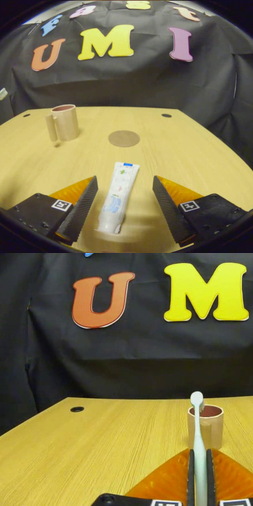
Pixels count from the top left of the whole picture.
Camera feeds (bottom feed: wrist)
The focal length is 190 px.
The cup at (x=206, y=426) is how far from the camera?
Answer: 30.4cm
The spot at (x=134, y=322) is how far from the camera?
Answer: 72.1cm
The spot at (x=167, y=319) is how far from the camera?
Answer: 67.9cm
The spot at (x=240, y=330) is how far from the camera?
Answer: 58.5cm
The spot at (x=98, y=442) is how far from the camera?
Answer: 43.6cm
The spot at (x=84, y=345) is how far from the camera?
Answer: 78.7cm
